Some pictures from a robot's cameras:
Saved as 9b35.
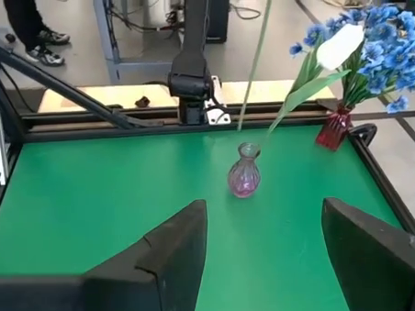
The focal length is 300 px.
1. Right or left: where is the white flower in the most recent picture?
Right.
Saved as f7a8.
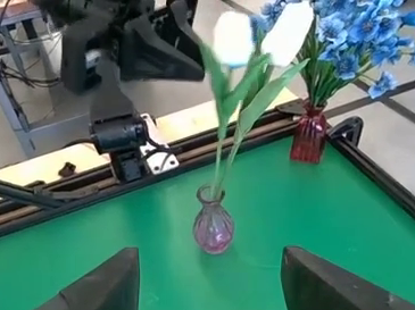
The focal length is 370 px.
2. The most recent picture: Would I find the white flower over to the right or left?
Right.
